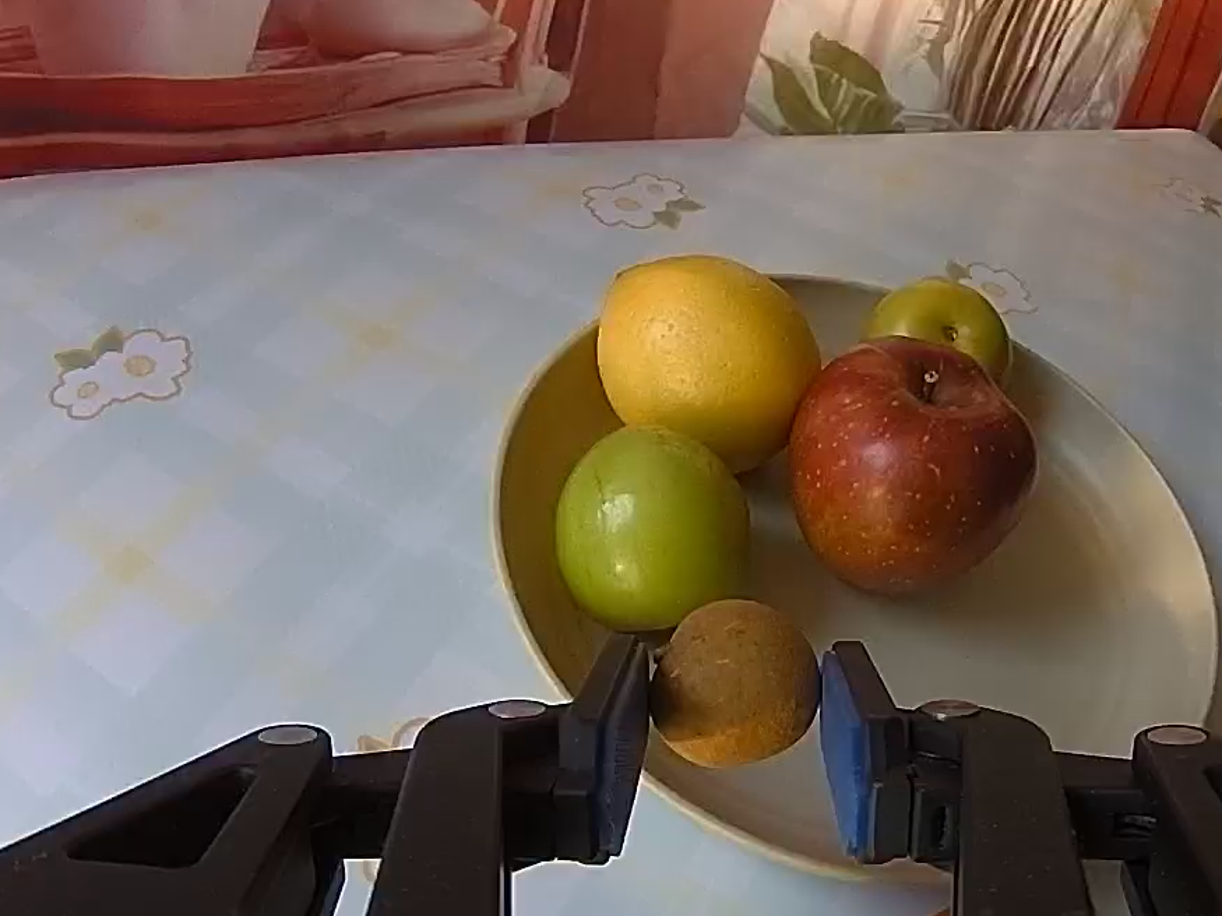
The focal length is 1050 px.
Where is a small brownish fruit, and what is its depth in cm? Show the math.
Position in the image: (733, 683)
Endpoints: (735, 599), (735, 767)
Apparent span = 767 - 599 = 168 px
Physical span: about 2.5 cm
Depth = focal length * physical span / apparent span = 1050 * 2.5 / 168 = 15.6 cm
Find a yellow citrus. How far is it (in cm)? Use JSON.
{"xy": [707, 358], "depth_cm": 26.2}
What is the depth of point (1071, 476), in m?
0.311
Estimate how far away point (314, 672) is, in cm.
22.6
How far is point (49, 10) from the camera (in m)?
0.380
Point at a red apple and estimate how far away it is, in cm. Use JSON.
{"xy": [911, 462], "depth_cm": 23.3}
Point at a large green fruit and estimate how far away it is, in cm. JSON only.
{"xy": [650, 527], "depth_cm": 22.6}
